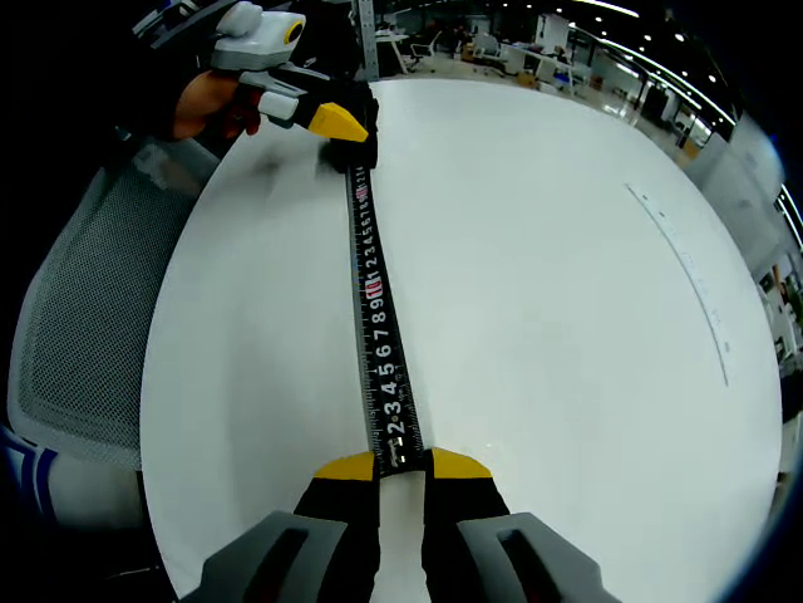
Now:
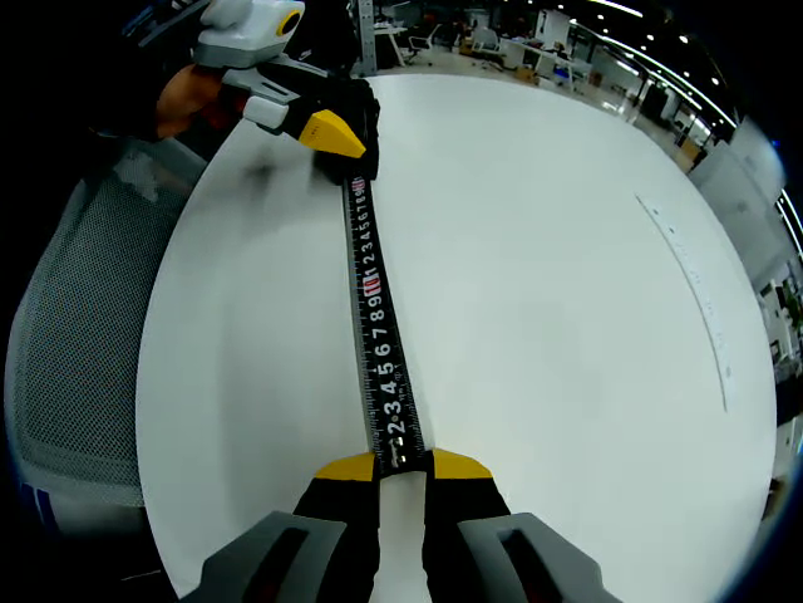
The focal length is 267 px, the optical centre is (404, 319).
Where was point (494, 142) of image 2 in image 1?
[486, 134]
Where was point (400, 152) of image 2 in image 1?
[399, 143]
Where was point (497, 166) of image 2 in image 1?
[487, 153]
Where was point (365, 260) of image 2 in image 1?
[366, 226]
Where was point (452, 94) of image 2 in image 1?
[449, 94]
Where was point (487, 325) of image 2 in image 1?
[476, 280]
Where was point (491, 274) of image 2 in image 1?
[479, 238]
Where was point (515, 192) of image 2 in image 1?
[503, 174]
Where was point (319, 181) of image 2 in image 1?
[326, 167]
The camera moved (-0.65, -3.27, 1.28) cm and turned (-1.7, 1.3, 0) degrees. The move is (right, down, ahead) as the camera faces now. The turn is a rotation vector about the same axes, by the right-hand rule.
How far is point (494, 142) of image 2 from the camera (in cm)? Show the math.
Same point in image 1: (486, 134)
Lens distortion: too large to triangulate
Depth by eye ~ 22.1 cm
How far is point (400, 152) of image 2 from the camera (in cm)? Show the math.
Same point in image 1: (399, 143)
Lens distortion: too large to triangulate
Depth by eye ~ 21.0 cm
